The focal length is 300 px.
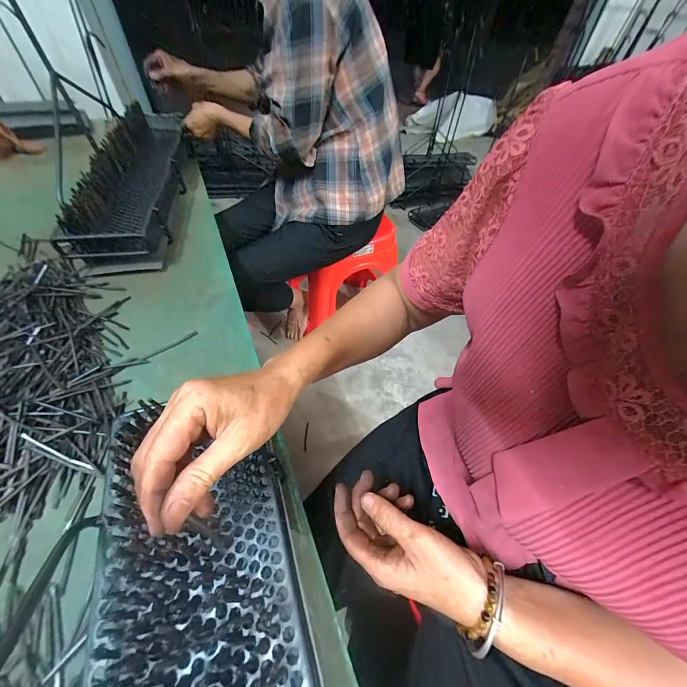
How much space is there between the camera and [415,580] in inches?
8.88

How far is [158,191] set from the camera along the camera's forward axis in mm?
667

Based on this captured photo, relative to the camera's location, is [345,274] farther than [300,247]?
Yes

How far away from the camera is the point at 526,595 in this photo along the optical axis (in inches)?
9.16

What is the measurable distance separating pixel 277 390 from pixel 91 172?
66.6cm

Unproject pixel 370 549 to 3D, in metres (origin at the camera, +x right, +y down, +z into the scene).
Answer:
(0.023, 0.175, 0.251)

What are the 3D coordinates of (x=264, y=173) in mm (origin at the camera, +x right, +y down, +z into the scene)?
(-531, -1136, 1979)

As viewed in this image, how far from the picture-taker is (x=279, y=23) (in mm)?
549

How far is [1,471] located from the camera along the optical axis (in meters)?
0.328

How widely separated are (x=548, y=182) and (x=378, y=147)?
0.634 meters

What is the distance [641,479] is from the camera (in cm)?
17.4

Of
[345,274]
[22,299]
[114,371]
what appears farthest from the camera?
[345,274]

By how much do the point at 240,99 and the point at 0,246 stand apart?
0.735 meters

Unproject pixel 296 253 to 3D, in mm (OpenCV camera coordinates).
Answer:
(-127, -241, 796)

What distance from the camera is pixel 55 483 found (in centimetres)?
33.8

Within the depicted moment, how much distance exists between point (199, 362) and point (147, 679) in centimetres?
34.0

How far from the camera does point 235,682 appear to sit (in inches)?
7.77

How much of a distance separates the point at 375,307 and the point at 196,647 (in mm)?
318

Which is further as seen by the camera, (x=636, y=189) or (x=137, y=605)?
(x=137, y=605)

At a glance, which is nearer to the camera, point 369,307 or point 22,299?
point 369,307

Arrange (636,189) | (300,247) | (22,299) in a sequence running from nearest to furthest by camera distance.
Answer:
(636,189)
(22,299)
(300,247)

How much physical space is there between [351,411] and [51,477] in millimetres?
812

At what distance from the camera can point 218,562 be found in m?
0.235
